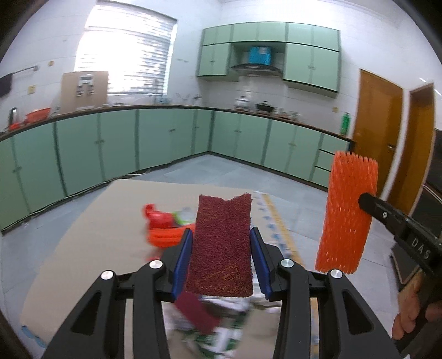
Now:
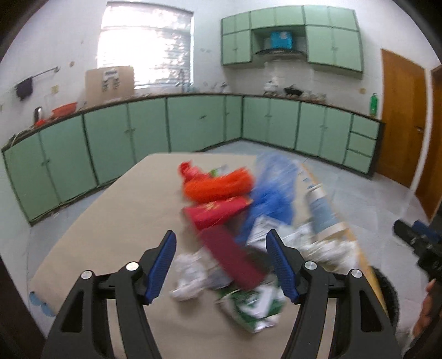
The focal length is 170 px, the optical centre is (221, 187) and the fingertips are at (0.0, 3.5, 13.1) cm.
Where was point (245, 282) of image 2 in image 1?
[203, 328]
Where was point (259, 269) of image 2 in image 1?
[214, 316]
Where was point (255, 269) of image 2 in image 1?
[211, 317]
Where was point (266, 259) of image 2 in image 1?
[220, 309]
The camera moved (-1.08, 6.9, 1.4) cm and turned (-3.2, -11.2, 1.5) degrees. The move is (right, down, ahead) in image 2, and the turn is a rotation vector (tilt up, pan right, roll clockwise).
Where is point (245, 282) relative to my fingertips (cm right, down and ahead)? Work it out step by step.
Match in image 1: (203, 328)
Lens distortion: too large to triangulate
Depth ≈ 15.2 cm
Right of the camera ≈ 2.4 cm
Down from the camera ≈ 9.6 cm
Offset = (right, down, depth) - fingertips = (2.4, 9.6, 15.2) - (0.0, 3.5, 13.1) = (2.4, 6.1, 2.1) cm
Between the fingers? no
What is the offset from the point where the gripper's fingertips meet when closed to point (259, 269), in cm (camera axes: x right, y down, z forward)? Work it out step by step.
Match in image 1: (214, 316)
Lens distortion: too large to triangulate
Depth ≈ 16.8 cm
Right of the camera ≈ 4.2 cm
Down from the camera ≈ 8.9 cm
Offset = (right, down, depth) - fingertips = (4.2, 8.9, 16.8) - (0.0, 3.5, 13.1) = (4.2, 5.4, 3.7) cm
Between the fingers? no
